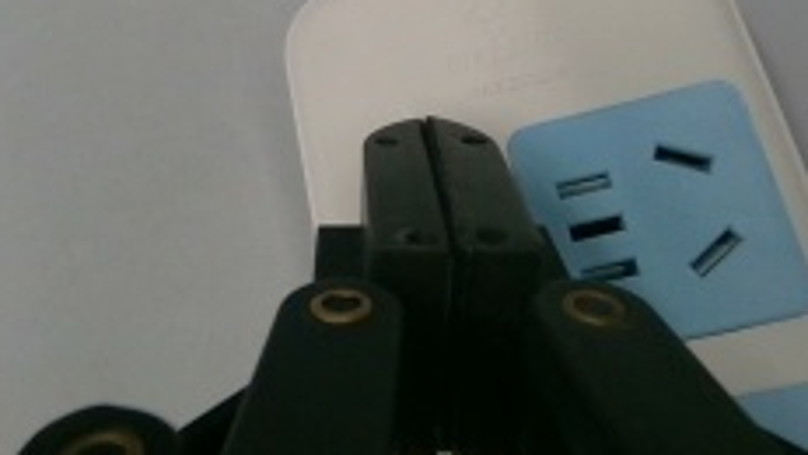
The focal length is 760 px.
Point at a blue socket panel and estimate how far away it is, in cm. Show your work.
Pixel: (655, 208)
Endpoints: (632, 103), (691, 338)
Size in the image = √((691 − 632)² + (338 − 103)²) = 242 px
Real size ≈ 3.3 cm
Distance from the camera = focal length × real size / size in the image = 760 × 3.3 / 242 = 10.4 cm
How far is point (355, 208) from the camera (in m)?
0.109
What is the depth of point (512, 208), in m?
0.078
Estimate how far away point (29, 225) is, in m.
0.160
